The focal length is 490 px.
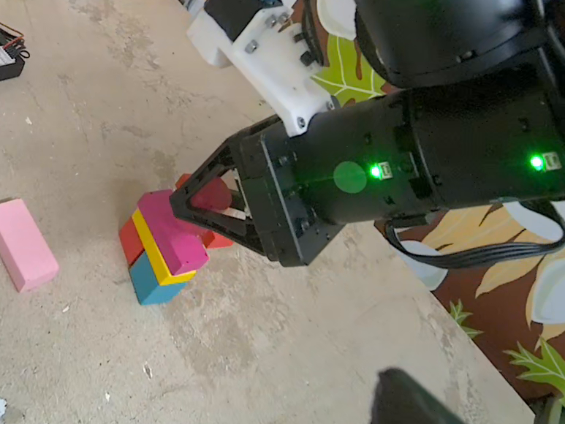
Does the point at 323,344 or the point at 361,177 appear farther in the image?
the point at 323,344

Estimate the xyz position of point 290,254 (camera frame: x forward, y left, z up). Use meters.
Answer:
(0.266, -0.001, -0.018)

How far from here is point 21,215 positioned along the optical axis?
329 mm

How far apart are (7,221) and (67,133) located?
0.441ft

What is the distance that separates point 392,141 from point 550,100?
58 mm

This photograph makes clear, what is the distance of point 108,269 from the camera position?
0.379 meters

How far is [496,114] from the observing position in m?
0.227

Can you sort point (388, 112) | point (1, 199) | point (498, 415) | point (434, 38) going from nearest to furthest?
point (434, 38) → point (388, 112) → point (1, 199) → point (498, 415)

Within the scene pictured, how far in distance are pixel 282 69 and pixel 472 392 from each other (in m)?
0.464

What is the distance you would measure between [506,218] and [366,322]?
0.809 ft

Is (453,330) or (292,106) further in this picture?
(453,330)

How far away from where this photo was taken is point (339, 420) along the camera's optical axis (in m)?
0.467

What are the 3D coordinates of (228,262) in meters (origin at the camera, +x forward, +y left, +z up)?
(0.482, 0.053, -0.043)

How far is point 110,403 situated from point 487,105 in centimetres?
26.6

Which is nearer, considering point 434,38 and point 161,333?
point 434,38

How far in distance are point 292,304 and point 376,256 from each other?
0.194 m

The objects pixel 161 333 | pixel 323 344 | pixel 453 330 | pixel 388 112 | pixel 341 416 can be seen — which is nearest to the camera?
pixel 388 112

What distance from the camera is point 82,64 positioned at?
506mm

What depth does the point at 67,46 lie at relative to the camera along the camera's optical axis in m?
0.507

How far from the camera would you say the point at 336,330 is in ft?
1.757

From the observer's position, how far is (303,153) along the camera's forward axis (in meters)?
0.268

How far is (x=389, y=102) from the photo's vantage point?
255mm

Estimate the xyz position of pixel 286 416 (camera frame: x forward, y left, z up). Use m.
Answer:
(0.428, 0.003, -0.144)
